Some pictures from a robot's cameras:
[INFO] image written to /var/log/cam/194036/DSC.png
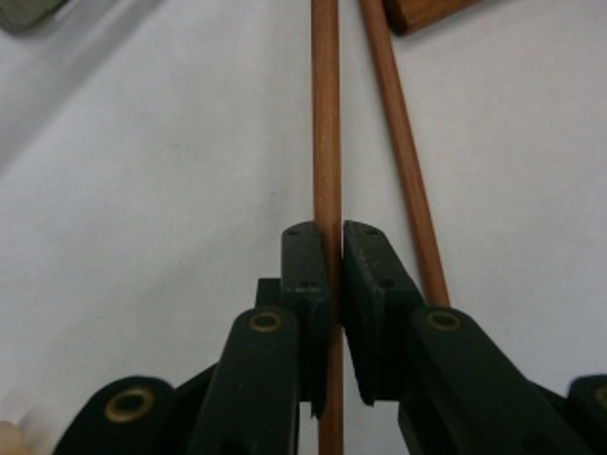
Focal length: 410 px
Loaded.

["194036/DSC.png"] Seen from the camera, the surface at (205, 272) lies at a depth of 12.7 cm.
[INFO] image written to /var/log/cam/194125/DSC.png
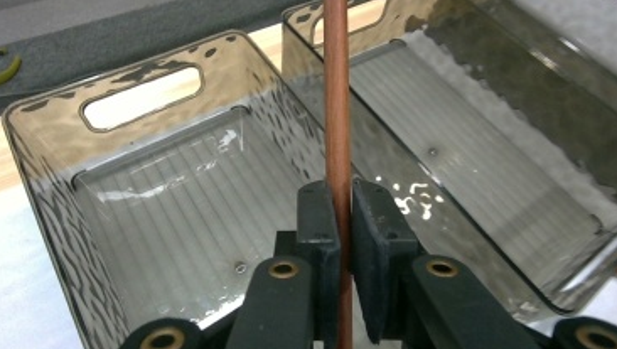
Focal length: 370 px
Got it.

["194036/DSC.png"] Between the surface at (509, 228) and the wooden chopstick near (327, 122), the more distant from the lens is the surface at (509, 228).
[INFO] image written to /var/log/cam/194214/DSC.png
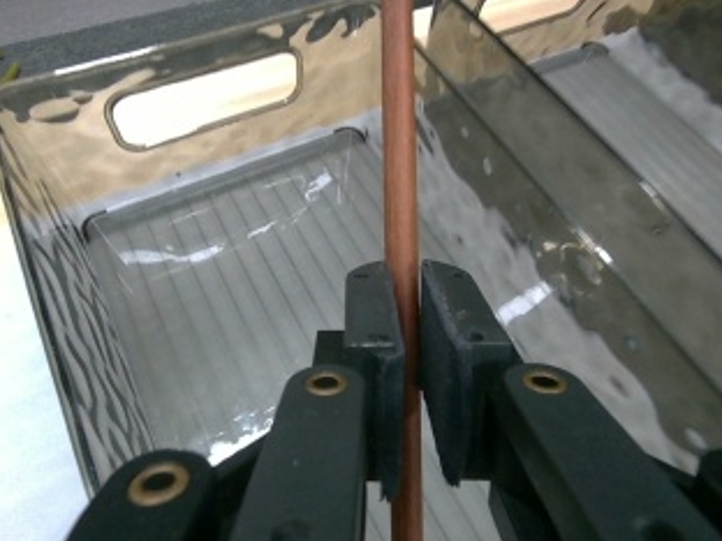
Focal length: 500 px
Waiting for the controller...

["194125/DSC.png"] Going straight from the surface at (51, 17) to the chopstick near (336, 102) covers 170.8 cm.
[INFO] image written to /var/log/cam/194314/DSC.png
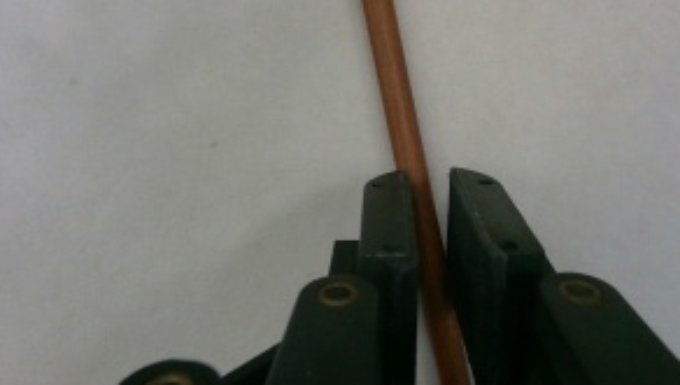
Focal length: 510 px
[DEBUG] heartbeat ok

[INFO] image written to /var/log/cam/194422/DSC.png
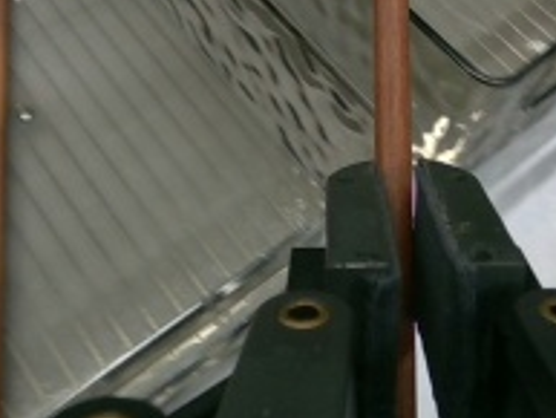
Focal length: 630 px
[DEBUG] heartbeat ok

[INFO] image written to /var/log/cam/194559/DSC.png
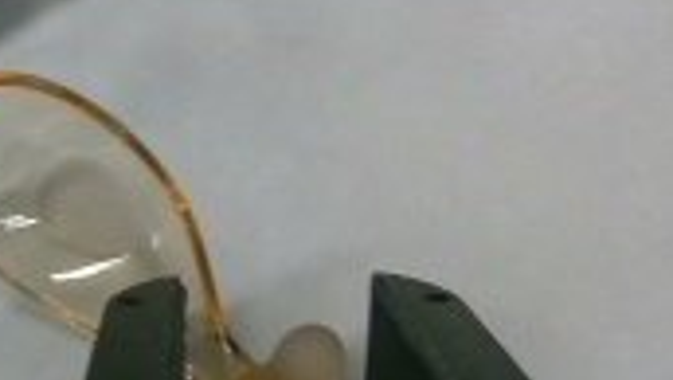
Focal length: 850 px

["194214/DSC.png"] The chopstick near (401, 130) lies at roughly 9.6 cm from the camera.
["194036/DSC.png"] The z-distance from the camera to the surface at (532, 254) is 13.5 cm.
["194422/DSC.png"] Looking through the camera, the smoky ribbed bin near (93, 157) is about 25.4 cm away.
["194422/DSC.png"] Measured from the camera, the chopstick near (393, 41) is 9.4 cm away.
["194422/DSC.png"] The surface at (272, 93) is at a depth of 23.1 cm.
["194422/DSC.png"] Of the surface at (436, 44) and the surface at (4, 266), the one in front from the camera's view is the surface at (436, 44).
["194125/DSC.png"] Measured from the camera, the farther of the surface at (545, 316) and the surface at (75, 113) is the surface at (75, 113).
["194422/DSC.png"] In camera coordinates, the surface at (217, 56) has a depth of 26.0 cm.
